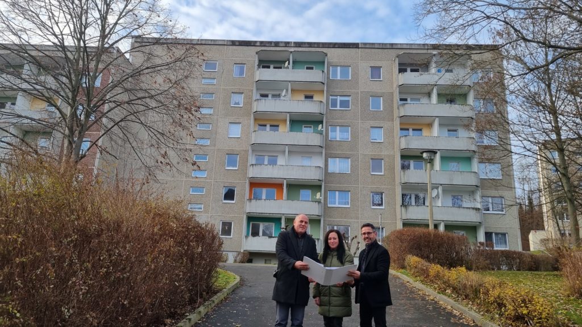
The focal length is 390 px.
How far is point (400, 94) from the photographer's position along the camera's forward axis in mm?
32031

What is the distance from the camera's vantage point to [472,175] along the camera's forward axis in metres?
28.3

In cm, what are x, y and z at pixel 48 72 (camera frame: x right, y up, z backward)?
(-800, 300, -1276)

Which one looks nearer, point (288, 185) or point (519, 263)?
point (519, 263)

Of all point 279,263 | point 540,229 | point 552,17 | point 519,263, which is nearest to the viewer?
point 279,263

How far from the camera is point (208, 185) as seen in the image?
29.3 m

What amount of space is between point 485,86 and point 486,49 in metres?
3.19

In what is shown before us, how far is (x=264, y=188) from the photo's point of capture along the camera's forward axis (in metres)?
29.8

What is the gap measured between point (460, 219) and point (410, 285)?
17.0 metres

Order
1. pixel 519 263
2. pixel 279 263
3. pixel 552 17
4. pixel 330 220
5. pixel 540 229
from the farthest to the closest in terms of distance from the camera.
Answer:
1. pixel 540 229
2. pixel 330 220
3. pixel 519 263
4. pixel 552 17
5. pixel 279 263

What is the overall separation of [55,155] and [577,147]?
1717cm

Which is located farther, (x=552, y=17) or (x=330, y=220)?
(x=330, y=220)

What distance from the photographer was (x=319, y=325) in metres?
7.38

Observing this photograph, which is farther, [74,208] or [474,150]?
[474,150]

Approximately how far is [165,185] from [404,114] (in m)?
18.6

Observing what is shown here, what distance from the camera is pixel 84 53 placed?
13.6 m

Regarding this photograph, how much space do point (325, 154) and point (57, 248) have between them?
26722 millimetres

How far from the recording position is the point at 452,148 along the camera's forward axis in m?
29.0

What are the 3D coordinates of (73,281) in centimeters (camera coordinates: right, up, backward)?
(-224, -121, -399)

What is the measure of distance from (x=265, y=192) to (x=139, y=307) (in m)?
24.4

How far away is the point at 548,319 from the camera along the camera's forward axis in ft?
20.0

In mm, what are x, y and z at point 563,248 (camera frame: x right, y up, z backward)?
(7858, -2466, -11172)

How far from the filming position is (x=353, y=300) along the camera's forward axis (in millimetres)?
10500
